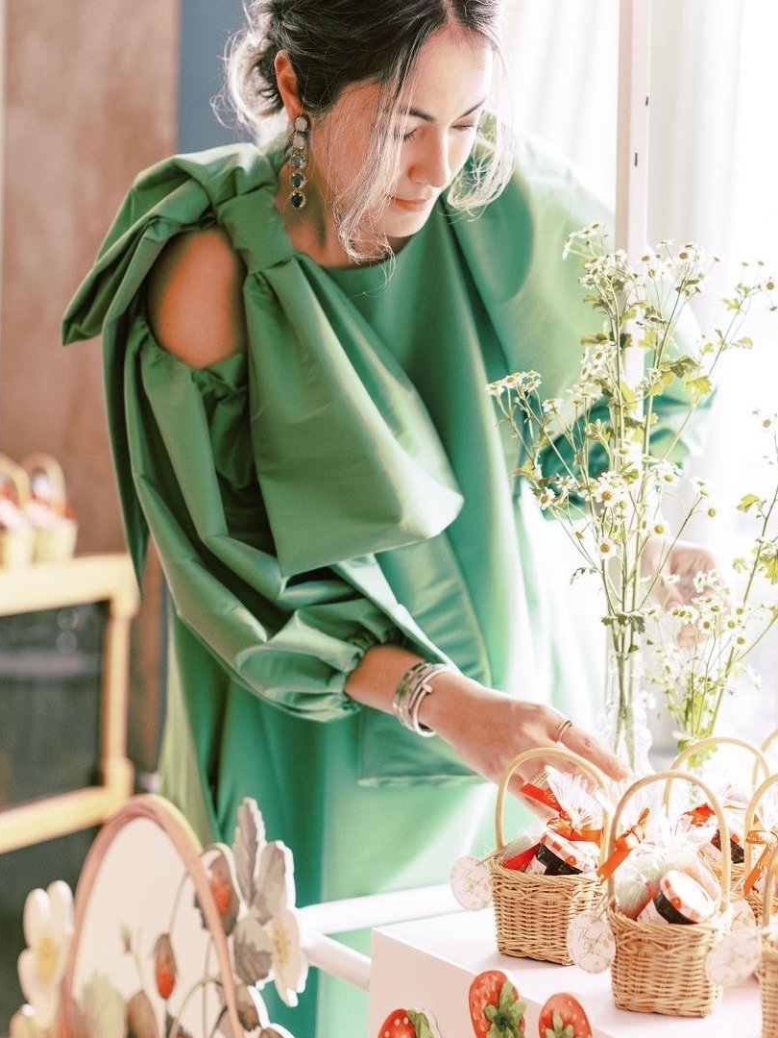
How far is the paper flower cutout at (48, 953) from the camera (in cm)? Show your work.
Endpoints: (59, 881), (41, 1024)
Physical size: about 12.2 cm
Size in the image = sqrt((59 - 41)^2 + (1024 - 881)^2) = 144 px
Focal length: about 1420 px
Depth = focal length * physical size / size in the image = 1420 * 12.2 / 144 = 120.3 cm
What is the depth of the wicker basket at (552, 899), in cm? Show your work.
Endpoints: (547, 747), (544, 962)
Physical size: about 14.3 cm
Size in the image = sqrt((547 - 544)^2 + (962 - 747)^2) = 215 px
Depth = focal length * physical size / size in the image = 1420 * 14.3 / 215 = 94.4 cm
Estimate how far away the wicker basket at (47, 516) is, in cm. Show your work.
Endpoints: (40, 455), (58, 562)
Physical size: about 23.2 cm
Size in the image = sqrt((58 - 40)^2 + (562 - 455)^2) = 109 px
Depth = focal length * physical size / size in the image = 1420 * 23.2 / 109 = 302.2 cm
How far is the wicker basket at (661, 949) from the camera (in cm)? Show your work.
Endpoints: (674, 769), (661, 1015)
Physical size: about 14.7 cm
Size in the image = sqrt((674 - 661)^2 + (1015 - 769)^2) = 246 px
Depth = focal length * physical size / size in the image = 1420 * 14.7 / 246 = 84.9 cm
